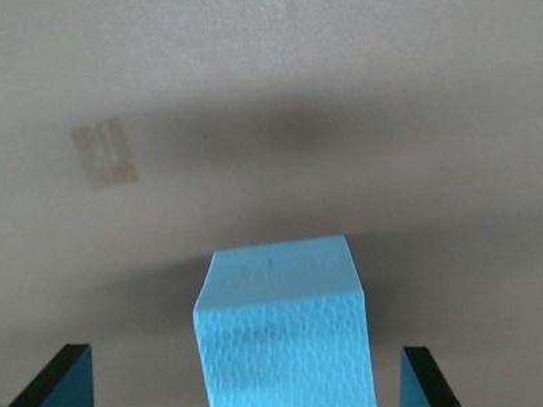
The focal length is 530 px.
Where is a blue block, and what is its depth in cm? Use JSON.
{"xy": [278, 314], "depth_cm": 18.5}
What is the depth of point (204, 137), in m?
0.227
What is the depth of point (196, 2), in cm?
21.6
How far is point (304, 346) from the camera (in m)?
0.187
